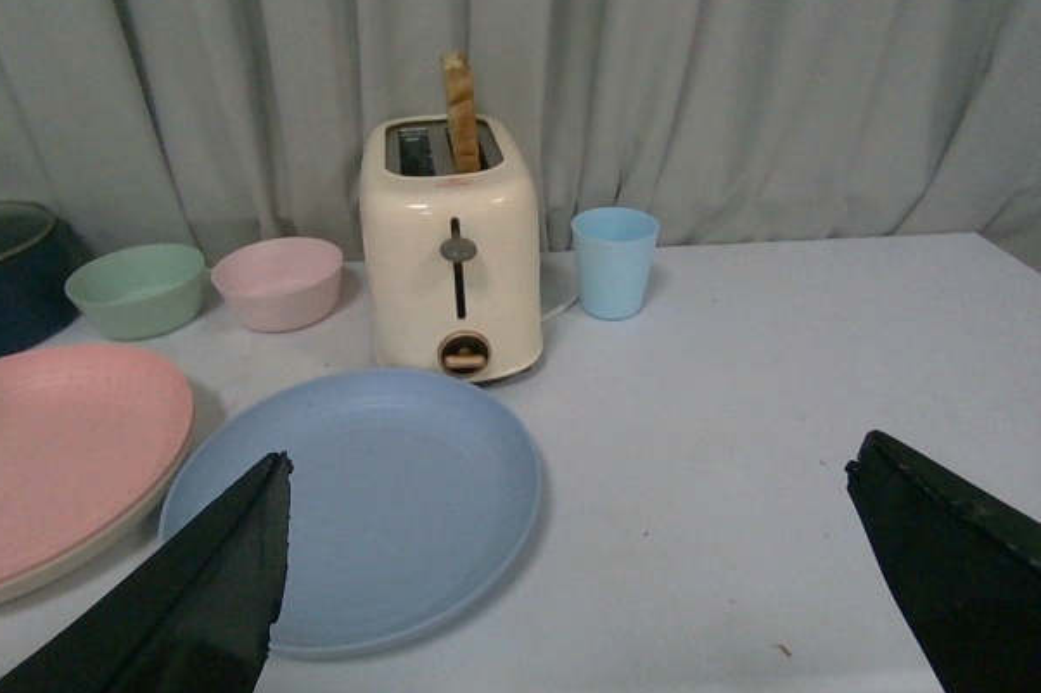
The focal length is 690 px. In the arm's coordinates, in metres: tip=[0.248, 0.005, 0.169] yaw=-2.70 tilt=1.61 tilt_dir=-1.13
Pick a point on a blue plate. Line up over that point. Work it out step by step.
Blue plate: at (358, 503)
Spot straight below the gripper: below the image
Error right in the image ≈ -0.099 m
Error up in the image ≈ 0.245 m
Image right, in the arm's axes = (cos(yaw), sin(yaw)) = (cos(-2.70), sin(-2.70)) = (-0.904, -0.427)
Image up, in the arm's axes = (-sin(yaw), cos(yaw)) = (0.427, -0.904)
Move = error right × image right + error up × image up = -0.099 × (-0.904, -0.427) + 0.245 × (0.427, -0.904) = (0.194, -0.179) m
New position = tip + move = (0.248, 0.005) + (0.194, -0.179) = (0.442, -0.174) m
Length of the move = √(0.194² + (-0.179)²) = 0.264 m
Lined up before the move (within 0.02 m)? 0.264 ≥ 0.02, so no
